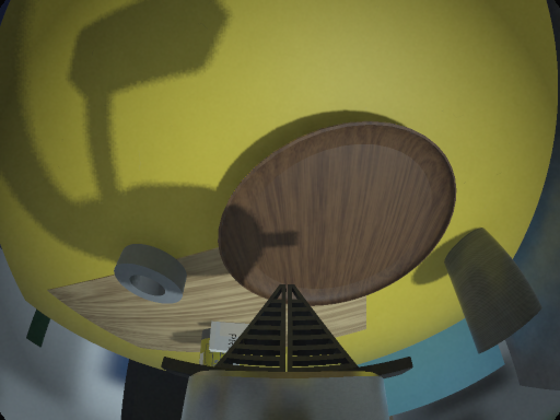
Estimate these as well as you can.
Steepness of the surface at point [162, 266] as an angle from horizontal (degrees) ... 89
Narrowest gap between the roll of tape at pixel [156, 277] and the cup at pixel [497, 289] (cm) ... 25.6
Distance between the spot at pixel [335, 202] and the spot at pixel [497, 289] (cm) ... 17.5
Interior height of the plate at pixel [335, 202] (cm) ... 1.0
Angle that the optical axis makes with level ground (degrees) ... 50
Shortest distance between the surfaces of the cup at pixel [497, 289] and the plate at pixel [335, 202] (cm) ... 5.9
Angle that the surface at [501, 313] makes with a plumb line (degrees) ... 1
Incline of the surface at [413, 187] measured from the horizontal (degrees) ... 0
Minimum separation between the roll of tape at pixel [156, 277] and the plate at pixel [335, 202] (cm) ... 4.3
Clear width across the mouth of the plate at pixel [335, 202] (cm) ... 16.2
